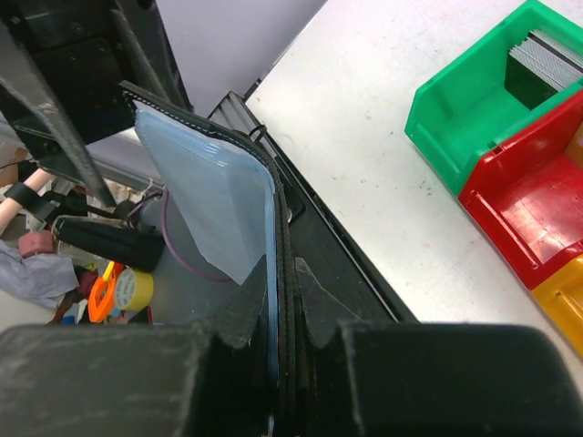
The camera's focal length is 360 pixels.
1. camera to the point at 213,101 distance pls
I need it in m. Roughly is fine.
0.82m
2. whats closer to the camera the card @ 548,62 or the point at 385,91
The card @ 548,62
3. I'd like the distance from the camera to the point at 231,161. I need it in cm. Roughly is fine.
12cm
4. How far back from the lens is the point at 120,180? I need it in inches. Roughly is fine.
32in
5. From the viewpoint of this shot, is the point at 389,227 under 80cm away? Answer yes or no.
Yes
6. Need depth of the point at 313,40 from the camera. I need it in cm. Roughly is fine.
69cm
